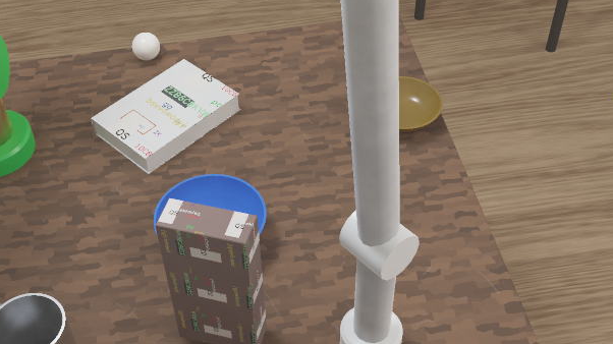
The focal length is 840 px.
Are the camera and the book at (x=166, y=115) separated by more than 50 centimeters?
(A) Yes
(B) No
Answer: (A) Yes
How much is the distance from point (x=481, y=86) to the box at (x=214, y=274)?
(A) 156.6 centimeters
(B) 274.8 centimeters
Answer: (A) 156.6 centimeters
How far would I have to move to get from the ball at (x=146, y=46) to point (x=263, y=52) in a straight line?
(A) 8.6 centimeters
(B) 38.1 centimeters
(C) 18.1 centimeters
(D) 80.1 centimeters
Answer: (C) 18.1 centimeters
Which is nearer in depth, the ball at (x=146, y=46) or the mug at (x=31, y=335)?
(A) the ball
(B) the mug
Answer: (B) the mug
